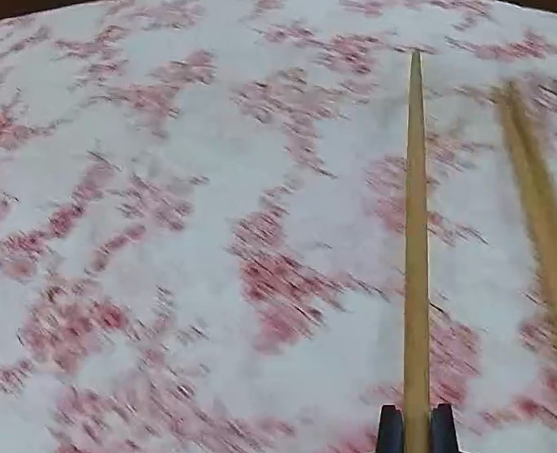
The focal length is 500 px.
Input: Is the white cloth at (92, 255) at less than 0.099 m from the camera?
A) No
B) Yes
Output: A
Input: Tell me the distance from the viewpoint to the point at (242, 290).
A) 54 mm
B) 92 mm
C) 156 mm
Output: C
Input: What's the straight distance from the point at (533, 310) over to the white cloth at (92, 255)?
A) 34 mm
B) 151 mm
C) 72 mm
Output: B
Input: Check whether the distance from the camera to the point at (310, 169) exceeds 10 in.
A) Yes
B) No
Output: B
